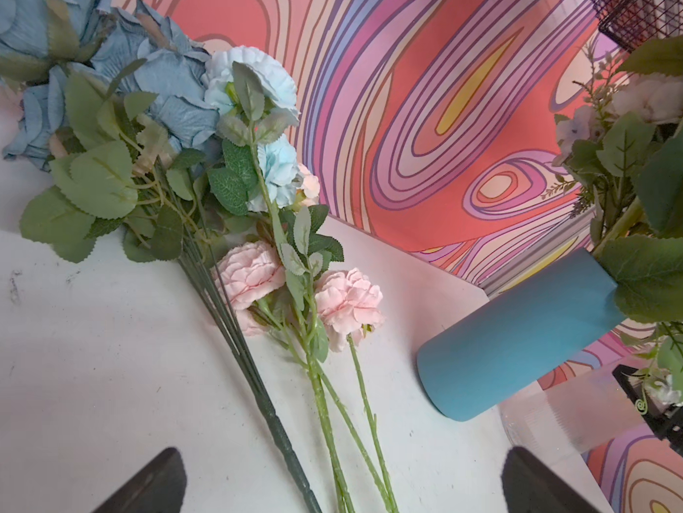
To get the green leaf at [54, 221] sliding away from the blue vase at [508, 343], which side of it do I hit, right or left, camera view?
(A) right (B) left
A
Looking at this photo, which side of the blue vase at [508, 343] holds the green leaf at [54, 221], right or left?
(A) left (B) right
A
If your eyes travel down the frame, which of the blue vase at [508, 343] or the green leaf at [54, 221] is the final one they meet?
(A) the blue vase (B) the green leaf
A
